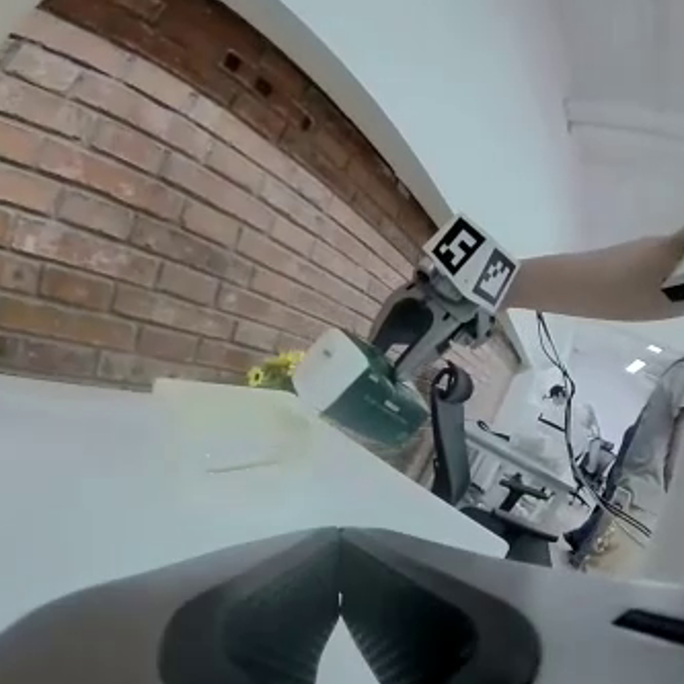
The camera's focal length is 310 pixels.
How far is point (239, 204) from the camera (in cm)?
52.6
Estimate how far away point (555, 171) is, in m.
1.414
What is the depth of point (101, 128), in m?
0.314
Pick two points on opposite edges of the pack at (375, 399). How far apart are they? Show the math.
Actual span ≈ 16.4 cm
Opposite edges: (302, 354), (421, 428)
Apparent span = √((421 − 302)² + (428 − 354)²) = 140 px
